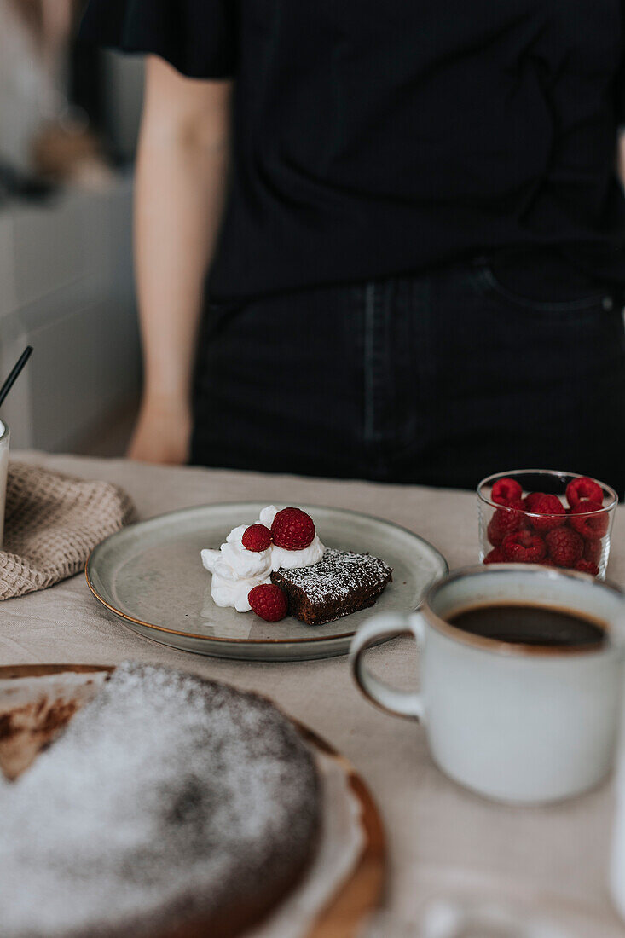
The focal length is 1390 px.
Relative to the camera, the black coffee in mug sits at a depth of 67.2 centimeters.
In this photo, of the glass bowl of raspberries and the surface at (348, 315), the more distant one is the surface at (348, 315).
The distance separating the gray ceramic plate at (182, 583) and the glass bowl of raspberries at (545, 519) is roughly 22.1 centimeters.
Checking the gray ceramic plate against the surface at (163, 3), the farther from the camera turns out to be the surface at (163, 3).
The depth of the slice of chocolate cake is 79.2 centimeters.
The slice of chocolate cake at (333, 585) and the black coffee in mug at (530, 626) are 15.2 centimeters apart.
